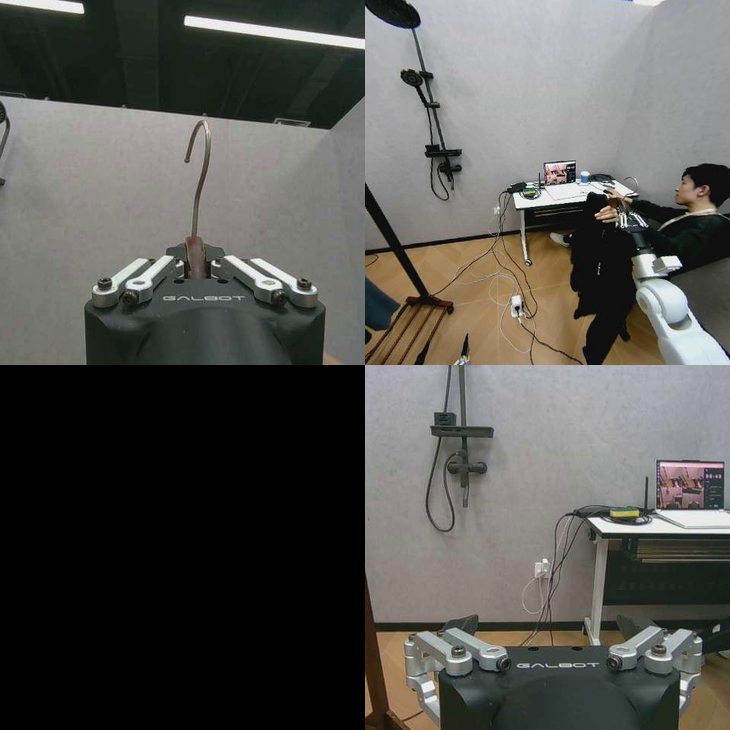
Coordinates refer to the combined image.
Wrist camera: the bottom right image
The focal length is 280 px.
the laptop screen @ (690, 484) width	21.9 centimetres
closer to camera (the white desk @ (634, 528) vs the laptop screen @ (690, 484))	The white desk
